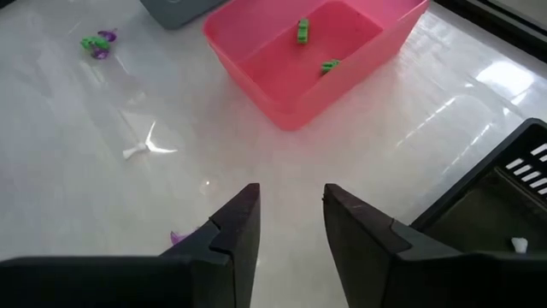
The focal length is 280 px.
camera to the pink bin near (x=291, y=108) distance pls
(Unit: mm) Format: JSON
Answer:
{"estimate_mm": 222}
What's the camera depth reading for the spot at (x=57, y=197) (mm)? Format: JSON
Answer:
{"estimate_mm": 277}
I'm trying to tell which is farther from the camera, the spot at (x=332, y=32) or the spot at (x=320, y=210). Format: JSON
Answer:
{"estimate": "spot at (x=332, y=32)"}
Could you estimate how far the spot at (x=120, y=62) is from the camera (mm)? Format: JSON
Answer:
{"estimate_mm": 341}
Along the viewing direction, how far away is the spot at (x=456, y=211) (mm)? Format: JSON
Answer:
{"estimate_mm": 224}
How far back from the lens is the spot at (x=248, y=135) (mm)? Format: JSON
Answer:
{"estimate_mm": 280}
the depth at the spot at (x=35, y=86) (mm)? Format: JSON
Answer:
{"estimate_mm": 343}
